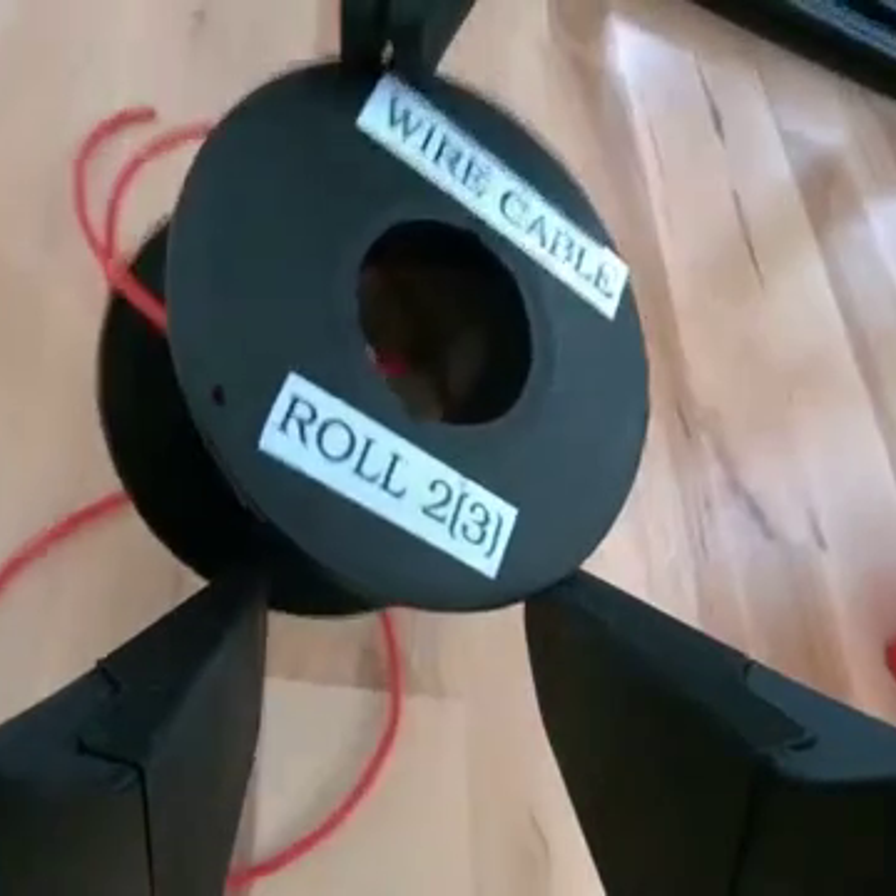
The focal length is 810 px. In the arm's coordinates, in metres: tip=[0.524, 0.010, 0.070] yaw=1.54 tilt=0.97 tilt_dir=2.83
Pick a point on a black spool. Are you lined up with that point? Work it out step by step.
Black spool: pixel (387, 324)
Where the gripper would land if lowered vertically: (406, 596)
Offset right in the picture ~ -0.010 m
Offset up in the picture ~ 0.031 m
Picture right, in the arm's axes = (cos(yaw), sin(yaw)) = (cos(1.54), sin(1.54)) = (0.031, 1.000)
Picture up, in the arm's axes = (-sin(yaw), cos(yaw)) = (-1.000, 0.031)
Move = offset right * picture right + offset up * picture up = -0.010 * (0.031, 1.000) + 0.031 * (-1.000, 0.031) = (-0.031, -0.009) m
Target = tip + move = (0.524, 0.010) + (-0.031, -0.009) = (0.493, 0.001) m
Distance to move = sqrt((-0.031)**2 + (-0.009)**2) = 0.032 m
Lined up (within 0.02 m)? 0.032 >= 0.02, so no
